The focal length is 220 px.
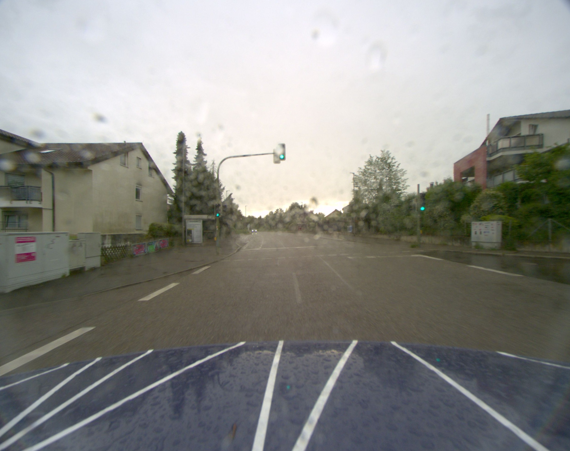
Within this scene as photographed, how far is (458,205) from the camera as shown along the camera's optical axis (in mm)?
14481

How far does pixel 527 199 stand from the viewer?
12406mm

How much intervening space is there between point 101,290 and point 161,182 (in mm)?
20581

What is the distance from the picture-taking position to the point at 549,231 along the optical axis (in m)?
10.1

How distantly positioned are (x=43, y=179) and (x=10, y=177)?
307 centimetres

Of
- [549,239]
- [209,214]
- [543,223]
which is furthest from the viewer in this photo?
[209,214]

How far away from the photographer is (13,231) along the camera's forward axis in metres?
15.5

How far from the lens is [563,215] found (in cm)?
1042

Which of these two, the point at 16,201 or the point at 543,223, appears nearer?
the point at 543,223

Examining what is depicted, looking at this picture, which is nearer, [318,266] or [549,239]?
[318,266]

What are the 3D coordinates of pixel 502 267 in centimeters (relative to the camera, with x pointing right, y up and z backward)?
(1107, -216, -1123)

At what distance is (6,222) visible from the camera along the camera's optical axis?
15.7 m

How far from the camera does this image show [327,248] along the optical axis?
15.4m

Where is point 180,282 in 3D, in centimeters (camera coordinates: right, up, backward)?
(-355, -193, -728)

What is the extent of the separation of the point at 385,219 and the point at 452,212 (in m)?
7.31

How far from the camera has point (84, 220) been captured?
1543 cm

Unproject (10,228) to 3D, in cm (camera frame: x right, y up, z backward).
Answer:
(-2010, -21, -1569)

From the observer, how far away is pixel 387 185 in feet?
81.8

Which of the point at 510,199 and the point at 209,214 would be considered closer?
the point at 510,199

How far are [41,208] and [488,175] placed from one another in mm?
39568

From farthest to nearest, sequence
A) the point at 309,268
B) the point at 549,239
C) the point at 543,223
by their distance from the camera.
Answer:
the point at 543,223, the point at 549,239, the point at 309,268

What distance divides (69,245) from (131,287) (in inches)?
120

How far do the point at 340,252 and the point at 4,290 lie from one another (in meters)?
12.8
